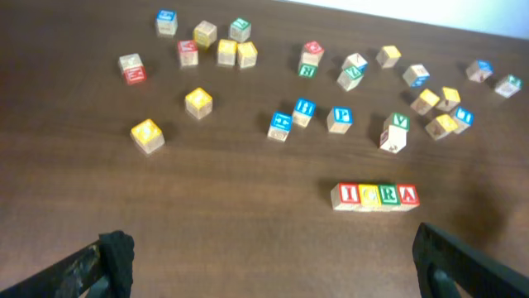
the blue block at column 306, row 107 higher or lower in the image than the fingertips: higher
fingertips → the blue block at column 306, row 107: 14 inches
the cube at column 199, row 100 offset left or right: 4 inches left
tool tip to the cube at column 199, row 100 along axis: 13 inches
